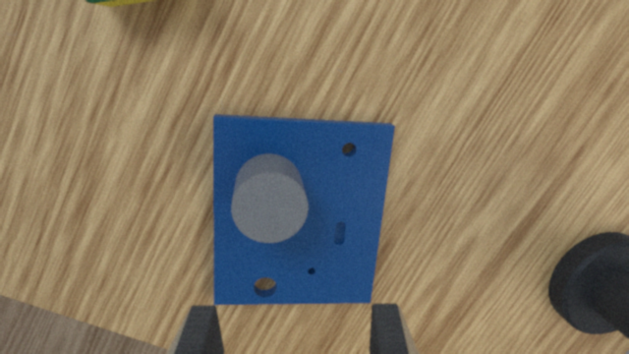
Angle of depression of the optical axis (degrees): 70
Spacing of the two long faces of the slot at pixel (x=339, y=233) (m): 0.007
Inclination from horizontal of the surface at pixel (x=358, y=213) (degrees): 0
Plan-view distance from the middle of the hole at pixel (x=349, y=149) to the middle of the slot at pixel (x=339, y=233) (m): 0.064
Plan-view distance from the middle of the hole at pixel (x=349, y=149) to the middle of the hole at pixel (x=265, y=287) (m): 0.121
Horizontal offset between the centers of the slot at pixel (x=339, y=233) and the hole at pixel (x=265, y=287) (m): 0.070
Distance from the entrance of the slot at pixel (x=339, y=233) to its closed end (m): 0.004
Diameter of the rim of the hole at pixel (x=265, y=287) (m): 0.017
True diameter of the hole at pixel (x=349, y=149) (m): 0.010
